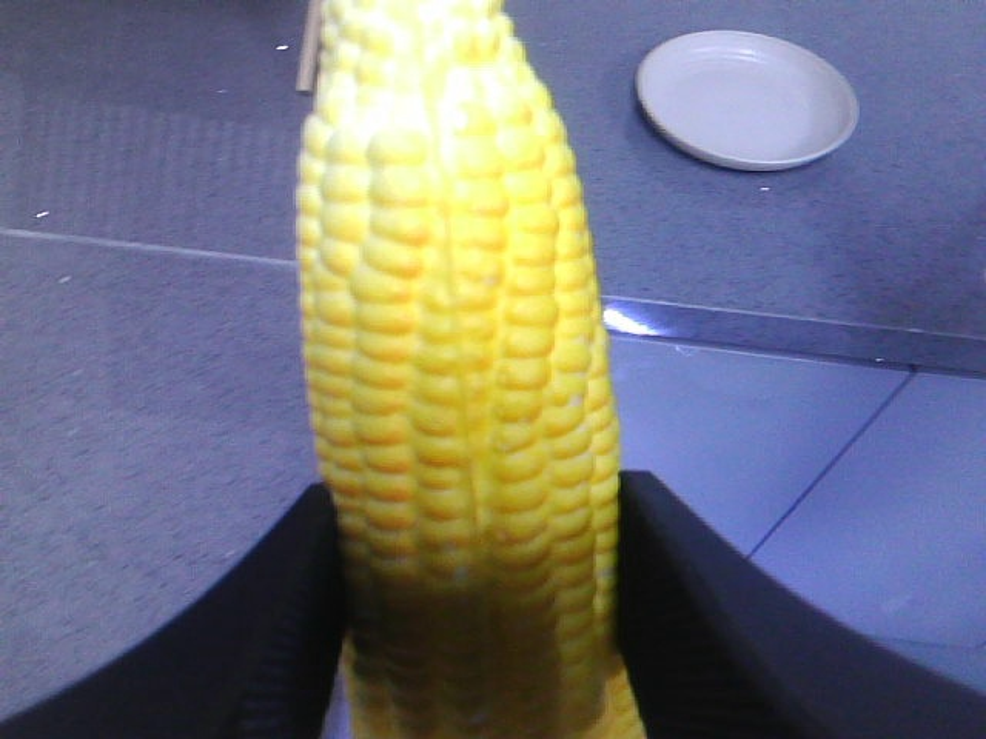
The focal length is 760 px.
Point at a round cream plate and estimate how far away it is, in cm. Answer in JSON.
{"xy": [747, 100], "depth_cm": 75.6}
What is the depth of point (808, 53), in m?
0.79
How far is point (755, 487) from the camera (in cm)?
83.8
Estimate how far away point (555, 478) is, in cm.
9.6
